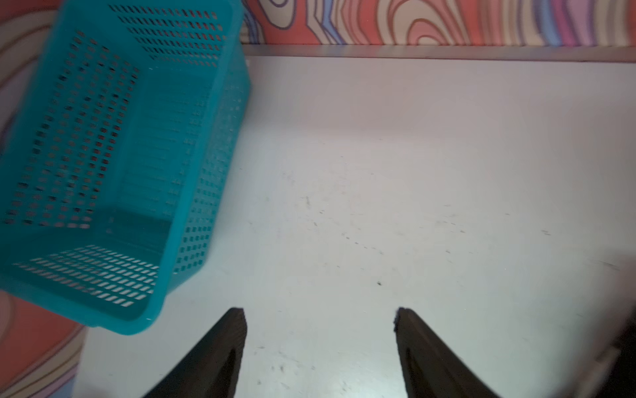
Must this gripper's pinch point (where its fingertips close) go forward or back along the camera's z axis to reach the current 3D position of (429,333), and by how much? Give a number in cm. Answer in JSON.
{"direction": "back", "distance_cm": 1.9}

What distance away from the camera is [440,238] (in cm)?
26.9

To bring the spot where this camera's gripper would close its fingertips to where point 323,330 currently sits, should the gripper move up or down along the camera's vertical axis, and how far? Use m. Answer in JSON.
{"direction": "down", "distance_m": 0.105}

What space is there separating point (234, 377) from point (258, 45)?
409mm

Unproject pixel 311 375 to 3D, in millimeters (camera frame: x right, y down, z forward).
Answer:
(-7, 203, 268)

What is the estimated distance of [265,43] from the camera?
36.9cm

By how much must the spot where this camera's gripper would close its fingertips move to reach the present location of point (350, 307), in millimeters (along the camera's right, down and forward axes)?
(40, 78, 177)

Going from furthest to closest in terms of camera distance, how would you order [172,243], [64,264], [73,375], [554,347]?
1. [73,375]
2. [64,264]
3. [554,347]
4. [172,243]

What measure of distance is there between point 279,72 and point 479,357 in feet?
1.410

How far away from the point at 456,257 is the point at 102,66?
0.539 meters

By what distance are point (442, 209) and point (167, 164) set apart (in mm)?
397

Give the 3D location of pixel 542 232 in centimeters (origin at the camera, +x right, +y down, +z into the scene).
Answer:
(26.0, 4.0, 25.6)

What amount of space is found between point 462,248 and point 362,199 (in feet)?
0.423

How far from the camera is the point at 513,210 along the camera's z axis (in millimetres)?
263

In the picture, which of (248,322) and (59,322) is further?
(59,322)

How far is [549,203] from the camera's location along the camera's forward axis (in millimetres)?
260

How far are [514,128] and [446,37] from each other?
0.154 m

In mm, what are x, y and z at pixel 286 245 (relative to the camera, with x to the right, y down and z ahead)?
(-41, 61, 297)

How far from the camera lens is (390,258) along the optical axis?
274mm

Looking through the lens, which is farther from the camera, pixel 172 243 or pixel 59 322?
pixel 59 322

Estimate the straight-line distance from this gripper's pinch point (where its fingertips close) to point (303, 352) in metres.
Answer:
0.220

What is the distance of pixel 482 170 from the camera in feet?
0.903

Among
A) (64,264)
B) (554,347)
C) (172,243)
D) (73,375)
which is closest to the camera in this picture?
(172,243)

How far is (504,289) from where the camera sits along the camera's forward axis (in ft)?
0.829

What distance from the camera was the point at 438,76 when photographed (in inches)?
12.05

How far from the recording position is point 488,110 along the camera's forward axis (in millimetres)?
289
